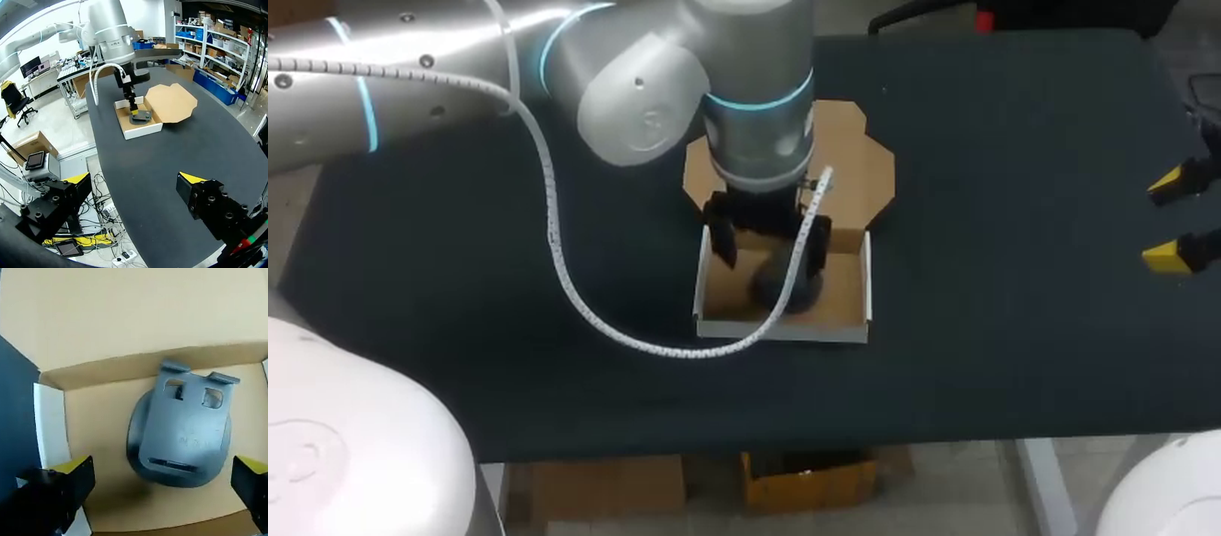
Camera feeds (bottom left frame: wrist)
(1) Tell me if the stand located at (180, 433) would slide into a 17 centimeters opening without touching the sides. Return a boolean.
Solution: true
